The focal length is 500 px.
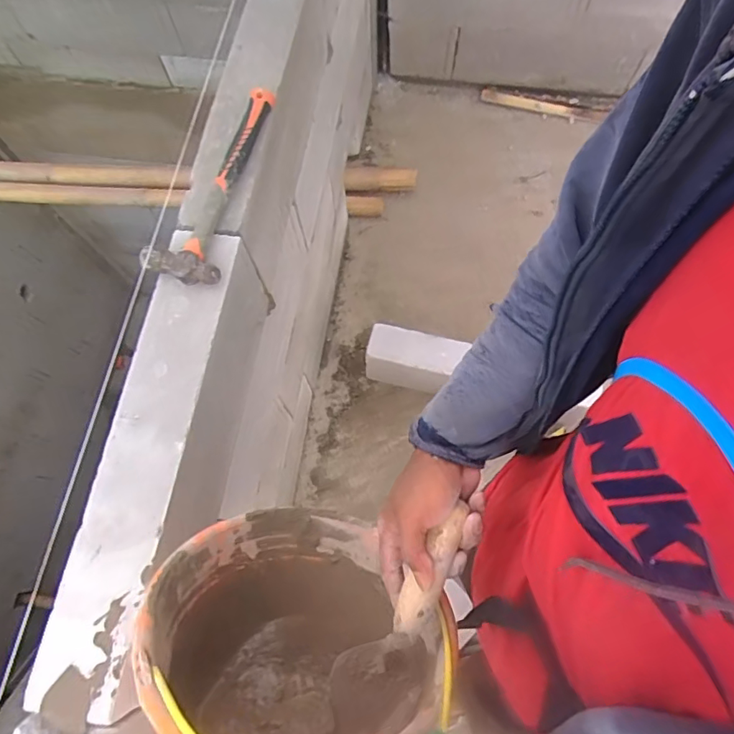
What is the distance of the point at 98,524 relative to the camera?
596 millimetres

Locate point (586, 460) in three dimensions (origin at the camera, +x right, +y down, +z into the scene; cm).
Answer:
(14.1, 6.0, 32.3)

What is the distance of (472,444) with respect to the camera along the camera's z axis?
462 mm

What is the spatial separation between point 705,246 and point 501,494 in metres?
0.384

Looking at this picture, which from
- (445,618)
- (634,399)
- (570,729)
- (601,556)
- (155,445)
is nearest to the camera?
(634,399)

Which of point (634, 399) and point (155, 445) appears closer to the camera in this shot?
point (634, 399)

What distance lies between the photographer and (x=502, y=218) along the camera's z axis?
1731mm

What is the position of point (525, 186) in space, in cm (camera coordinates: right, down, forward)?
(56.3, -64.0, 177.2)

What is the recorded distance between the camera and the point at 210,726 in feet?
1.830

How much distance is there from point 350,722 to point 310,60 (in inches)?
42.02

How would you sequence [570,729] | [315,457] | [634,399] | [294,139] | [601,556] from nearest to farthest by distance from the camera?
[634,399], [601,556], [570,729], [294,139], [315,457]

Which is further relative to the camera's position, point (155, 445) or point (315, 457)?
point (315, 457)

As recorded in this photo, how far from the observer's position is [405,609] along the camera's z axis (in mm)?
447

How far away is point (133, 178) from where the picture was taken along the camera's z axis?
6.279 ft

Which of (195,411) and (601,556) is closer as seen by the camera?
(601,556)

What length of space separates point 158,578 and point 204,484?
0.846 feet

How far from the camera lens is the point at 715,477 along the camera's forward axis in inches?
8.99

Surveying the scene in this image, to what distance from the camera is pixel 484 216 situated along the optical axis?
174.7cm

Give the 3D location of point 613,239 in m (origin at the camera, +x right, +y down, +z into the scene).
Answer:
(0.144, -0.075, 0.293)

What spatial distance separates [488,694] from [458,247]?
1.308 m

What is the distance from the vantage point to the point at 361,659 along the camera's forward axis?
476 millimetres

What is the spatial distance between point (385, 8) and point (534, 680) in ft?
6.231

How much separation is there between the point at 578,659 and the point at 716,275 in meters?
0.267
